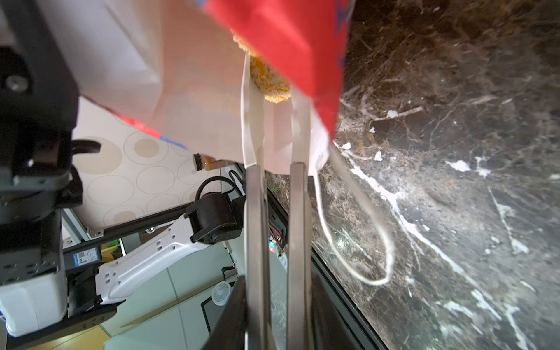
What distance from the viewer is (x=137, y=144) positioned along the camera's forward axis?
1.741 feet

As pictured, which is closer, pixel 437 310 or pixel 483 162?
pixel 483 162

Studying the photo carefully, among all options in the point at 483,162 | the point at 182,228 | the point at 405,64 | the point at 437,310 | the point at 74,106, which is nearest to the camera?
the point at 74,106

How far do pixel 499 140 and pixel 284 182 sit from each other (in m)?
0.271

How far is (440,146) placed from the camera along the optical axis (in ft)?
0.497

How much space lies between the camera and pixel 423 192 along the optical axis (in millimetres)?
169

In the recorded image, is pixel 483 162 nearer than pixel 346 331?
No

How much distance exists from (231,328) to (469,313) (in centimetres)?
20.4

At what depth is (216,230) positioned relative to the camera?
0.358 metres

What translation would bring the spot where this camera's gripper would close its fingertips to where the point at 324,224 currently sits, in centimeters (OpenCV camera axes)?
(6.6, 2.0, 19.4)

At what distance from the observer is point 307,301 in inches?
2.87

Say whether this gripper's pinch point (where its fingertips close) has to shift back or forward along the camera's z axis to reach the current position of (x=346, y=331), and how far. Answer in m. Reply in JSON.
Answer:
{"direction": "back", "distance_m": 0.031}

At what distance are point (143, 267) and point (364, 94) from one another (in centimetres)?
43.4

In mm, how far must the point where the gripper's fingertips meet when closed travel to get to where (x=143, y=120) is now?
134

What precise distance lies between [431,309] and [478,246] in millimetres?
80

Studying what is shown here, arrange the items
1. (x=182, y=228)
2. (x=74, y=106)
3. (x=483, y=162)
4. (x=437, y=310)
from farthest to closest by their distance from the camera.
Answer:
(x=182, y=228), (x=437, y=310), (x=483, y=162), (x=74, y=106)

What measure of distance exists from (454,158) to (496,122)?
30mm

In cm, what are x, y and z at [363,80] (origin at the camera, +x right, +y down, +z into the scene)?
(8.2, -8.5, 19.1)

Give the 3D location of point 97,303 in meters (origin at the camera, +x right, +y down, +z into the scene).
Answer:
(-0.311, 0.207, 0.332)

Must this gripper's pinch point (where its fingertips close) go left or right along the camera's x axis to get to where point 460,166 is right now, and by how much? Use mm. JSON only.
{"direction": "right", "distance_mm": 134}

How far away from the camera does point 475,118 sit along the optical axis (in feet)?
0.433

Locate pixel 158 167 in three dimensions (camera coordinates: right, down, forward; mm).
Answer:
(-371, -16, 596)

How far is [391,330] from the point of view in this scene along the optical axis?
22.9cm

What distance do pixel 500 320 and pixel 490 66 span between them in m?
0.168

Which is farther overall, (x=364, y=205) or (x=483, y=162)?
(x=364, y=205)

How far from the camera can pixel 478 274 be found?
0.487 ft

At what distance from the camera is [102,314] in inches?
13.10
